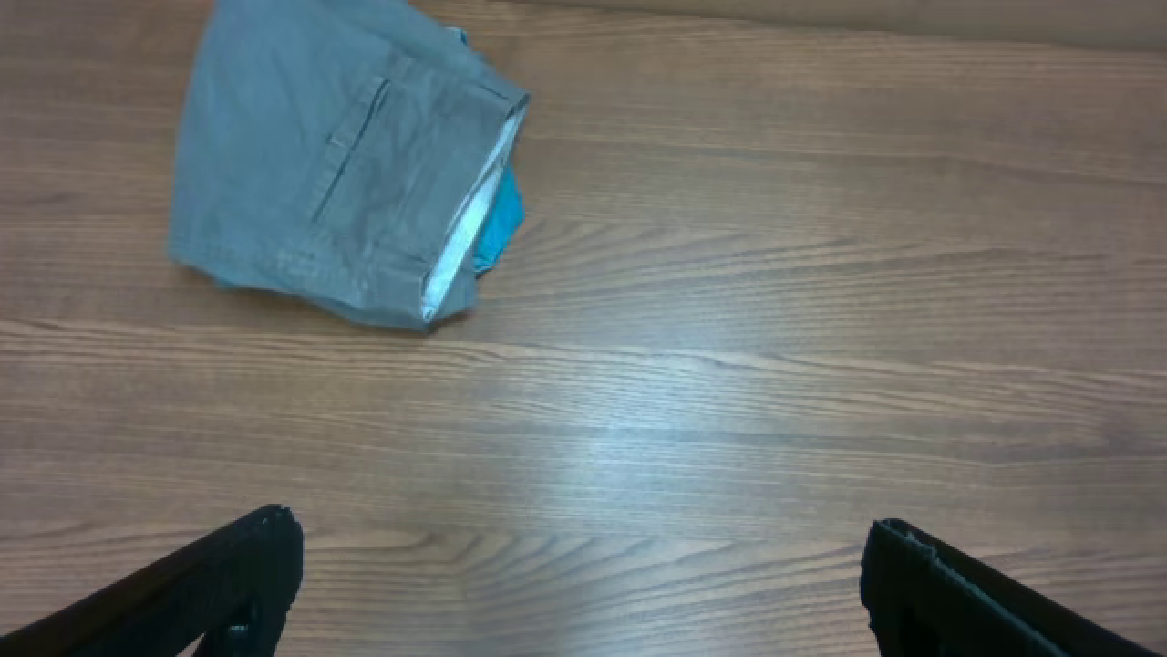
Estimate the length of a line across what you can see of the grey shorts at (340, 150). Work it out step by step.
Physical size ≈ 24.7 cm
Edge pixels: (185, 108), (494, 192)
Apparent size = sqrt((494 - 185)^2 + (192 - 108)^2) = 320 px
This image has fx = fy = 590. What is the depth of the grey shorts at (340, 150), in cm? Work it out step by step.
Depth = focal length * physical size / apparent size = 590 * 24.7 / 320 = 45.5 cm
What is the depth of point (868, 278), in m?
0.571
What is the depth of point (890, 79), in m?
0.637
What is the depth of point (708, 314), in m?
0.550
